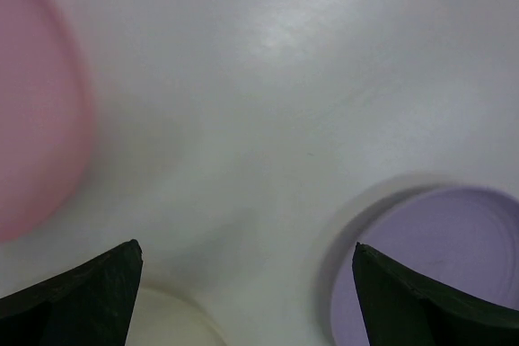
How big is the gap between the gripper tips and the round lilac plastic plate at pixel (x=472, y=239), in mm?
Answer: It's 240 mm.
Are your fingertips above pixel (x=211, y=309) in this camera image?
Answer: Yes.
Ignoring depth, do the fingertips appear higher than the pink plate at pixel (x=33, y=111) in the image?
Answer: No.
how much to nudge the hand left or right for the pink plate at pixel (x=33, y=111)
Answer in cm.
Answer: Best guess: 14.1 cm left.
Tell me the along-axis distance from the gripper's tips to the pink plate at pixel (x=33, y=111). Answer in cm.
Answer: 11.0 cm or so.
